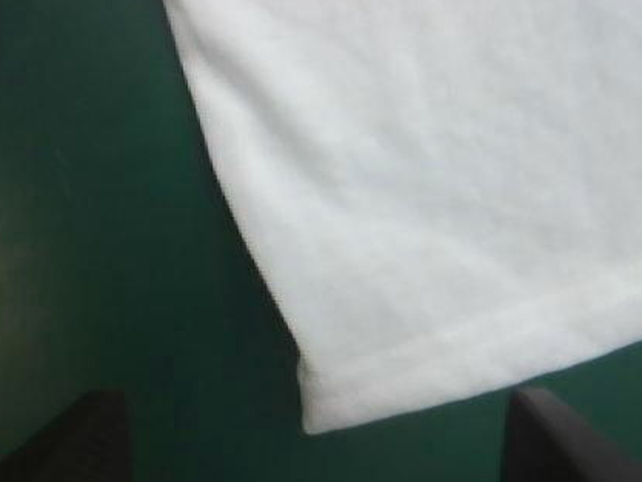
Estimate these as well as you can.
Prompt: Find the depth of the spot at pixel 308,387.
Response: The camera is 7.7 in from the spot at pixel 308,387.

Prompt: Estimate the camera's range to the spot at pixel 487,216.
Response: Roughly 7.6 in.

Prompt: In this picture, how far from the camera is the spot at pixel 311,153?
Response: It's about 7.2 in away.

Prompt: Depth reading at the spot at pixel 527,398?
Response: That's 4.4 in.

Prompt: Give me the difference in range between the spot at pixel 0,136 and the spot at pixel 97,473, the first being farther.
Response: Approximately 2.9 in.

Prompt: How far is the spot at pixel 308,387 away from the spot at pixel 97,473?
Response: Best guess: 3.8 in.

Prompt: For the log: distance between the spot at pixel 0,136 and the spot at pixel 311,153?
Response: Estimated: 2.8 in.

